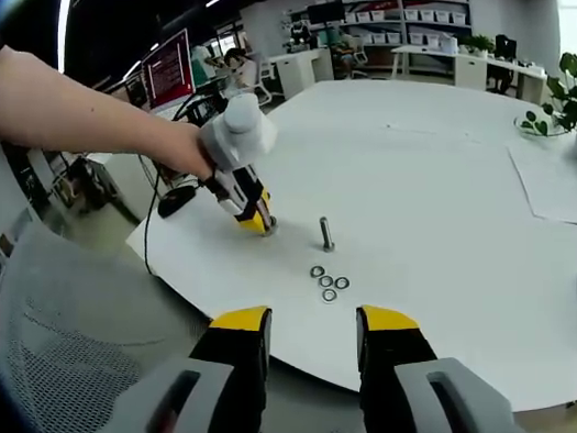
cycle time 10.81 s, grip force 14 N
Input: How far does the camera sit from the surface at (407, 218)?
Output: roughly 32.2 centimetres
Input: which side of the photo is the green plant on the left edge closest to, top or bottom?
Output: The plant's on the right edge, nearer the top.
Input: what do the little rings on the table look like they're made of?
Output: They look like they're made of shiny metal.
Input: Depth reading at the large round white worktop near (454, 208)?
Output: roughly 30.5 centimetres
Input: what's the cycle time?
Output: 10.81 s
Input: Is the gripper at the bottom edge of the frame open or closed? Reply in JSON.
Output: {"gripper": "open"}
Input: At what distance from the camera does the surface at (248, 146) appear?
Output: roughly 23.2 centimetres
